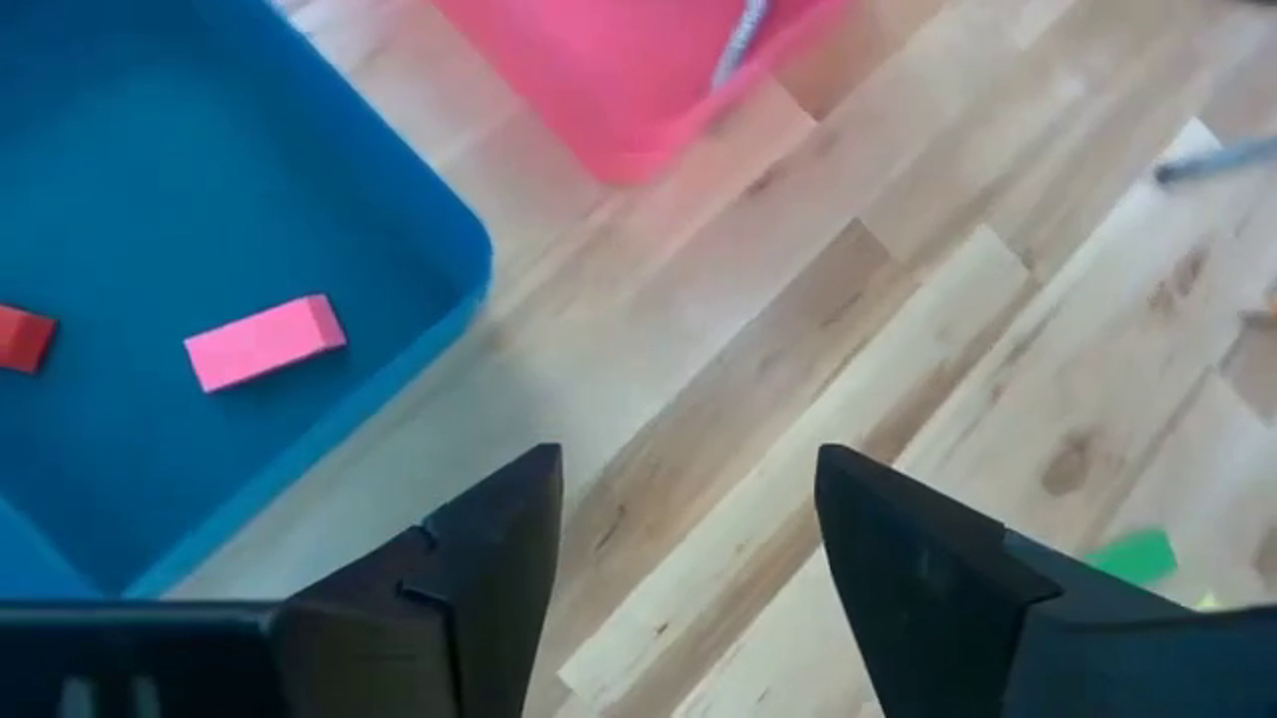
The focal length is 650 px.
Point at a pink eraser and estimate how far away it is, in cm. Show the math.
Position in the image: (276, 338)
Edge pixels: (256, 316), (274, 368)
Apparent size = sqrt((274 - 256)^2 + (368 - 316)^2) = 55 px
True size ≈ 2.1 cm
Depth = focal length * true size / apparent size = 650 * 2.1 / 55 = 24.8 cm
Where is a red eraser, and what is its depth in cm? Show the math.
Position in the image: (24, 328)
Edge pixels: (13, 367), (28, 314)
Apparent size = sqrt((28 - 13)^2 + (367 - 314)^2) = 55 px
True size ≈ 1.9 cm
Depth = focal length * true size / apparent size = 650 * 1.9 / 55 = 22.5 cm
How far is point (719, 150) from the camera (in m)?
0.290
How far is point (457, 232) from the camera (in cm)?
21.6
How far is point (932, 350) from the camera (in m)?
0.295
